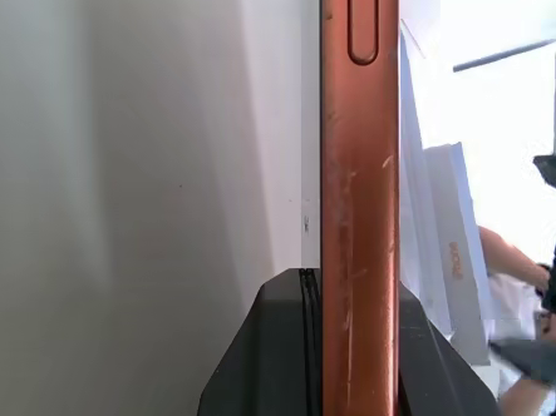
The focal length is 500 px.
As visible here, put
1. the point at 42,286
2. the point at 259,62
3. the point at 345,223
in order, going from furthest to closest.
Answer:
the point at 259,62 → the point at 42,286 → the point at 345,223

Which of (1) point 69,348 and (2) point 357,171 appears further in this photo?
(1) point 69,348

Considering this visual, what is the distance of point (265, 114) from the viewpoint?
0.581 ft

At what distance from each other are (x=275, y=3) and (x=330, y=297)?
17.2 centimetres

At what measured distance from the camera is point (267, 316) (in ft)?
0.247

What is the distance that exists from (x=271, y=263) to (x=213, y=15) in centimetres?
8.0

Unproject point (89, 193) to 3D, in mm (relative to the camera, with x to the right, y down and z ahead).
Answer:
(-36, -3, 96)

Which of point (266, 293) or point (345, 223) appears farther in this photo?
point (266, 293)

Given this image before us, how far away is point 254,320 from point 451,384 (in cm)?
3.0

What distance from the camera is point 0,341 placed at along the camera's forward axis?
0.075 meters

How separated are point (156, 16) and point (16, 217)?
0.225 feet

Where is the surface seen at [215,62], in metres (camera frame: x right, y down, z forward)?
(-0.019, -0.044, 0.152)

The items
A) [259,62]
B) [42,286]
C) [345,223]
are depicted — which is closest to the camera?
[345,223]

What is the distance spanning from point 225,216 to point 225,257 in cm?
1.2

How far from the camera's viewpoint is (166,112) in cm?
12.3

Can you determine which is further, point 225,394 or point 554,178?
point 554,178

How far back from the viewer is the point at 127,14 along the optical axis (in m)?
0.116

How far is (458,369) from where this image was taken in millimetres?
68

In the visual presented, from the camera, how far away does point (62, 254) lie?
8.7 cm

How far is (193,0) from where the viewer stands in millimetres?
146

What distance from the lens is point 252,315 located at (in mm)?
78

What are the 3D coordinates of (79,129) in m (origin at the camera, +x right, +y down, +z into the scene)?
(-0.038, -0.015, 0.097)

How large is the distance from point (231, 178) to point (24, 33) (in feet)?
0.227
